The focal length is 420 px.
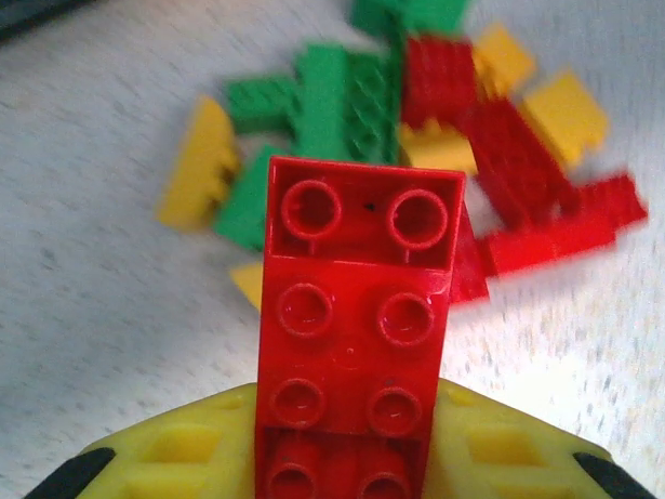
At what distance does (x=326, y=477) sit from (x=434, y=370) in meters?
0.03

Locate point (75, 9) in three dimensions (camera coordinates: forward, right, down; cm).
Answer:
(22.2, -13.6, -12.7)

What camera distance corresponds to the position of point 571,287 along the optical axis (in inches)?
9.06

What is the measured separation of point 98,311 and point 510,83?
0.24 metres

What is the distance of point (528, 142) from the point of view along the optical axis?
21.5 cm

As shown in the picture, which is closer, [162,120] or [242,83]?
[242,83]

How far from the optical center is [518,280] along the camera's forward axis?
22.9 cm

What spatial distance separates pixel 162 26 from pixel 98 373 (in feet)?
0.62

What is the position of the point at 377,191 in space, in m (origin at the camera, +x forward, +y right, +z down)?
(0.067, 0.007, -0.009)

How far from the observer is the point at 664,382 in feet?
0.74

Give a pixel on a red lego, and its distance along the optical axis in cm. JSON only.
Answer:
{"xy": [350, 318], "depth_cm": 6.9}

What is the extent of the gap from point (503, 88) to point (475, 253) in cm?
8.7

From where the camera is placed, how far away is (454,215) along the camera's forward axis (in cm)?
6.6

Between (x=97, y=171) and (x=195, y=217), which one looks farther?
(x=97, y=171)

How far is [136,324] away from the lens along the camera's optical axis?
8.35 inches

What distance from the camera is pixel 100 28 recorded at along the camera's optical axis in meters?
0.23

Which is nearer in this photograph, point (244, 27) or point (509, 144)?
point (509, 144)

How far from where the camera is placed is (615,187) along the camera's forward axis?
0.22 m
